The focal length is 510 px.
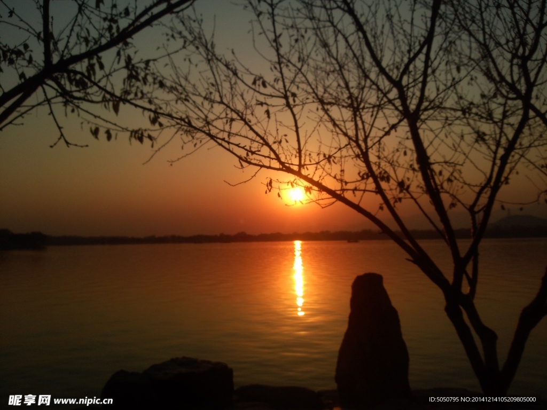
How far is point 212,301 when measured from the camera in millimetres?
22641

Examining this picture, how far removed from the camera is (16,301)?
2380 cm

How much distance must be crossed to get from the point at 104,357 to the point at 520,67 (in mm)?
11230

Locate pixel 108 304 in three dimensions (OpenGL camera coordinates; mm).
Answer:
(-7249, -4345, -22234)

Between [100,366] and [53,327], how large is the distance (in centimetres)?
607

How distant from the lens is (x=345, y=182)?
6.58 m

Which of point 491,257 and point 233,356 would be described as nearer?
point 233,356

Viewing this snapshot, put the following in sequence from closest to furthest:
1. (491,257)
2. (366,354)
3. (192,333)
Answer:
(366,354) → (192,333) → (491,257)

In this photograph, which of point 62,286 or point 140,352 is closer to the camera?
point 140,352

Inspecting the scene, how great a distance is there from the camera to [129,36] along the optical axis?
4.60 metres

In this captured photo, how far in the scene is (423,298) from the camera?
22062mm

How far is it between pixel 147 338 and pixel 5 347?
3.87 metres

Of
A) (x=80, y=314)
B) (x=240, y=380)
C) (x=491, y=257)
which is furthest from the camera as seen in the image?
(x=491, y=257)

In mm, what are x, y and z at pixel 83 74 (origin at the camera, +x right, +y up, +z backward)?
(-1847, 1267, -4918)

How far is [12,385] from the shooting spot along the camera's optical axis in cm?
1036

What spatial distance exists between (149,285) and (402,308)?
16110mm

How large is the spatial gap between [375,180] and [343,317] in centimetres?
1241

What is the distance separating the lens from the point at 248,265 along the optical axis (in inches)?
2055

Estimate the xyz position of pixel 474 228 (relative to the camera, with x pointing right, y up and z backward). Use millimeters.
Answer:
(2776, -321, -7000)

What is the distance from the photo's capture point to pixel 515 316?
57.9 ft

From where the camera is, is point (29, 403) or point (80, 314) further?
point (80, 314)

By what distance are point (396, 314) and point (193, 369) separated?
10.6ft

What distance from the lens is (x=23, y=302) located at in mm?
23469
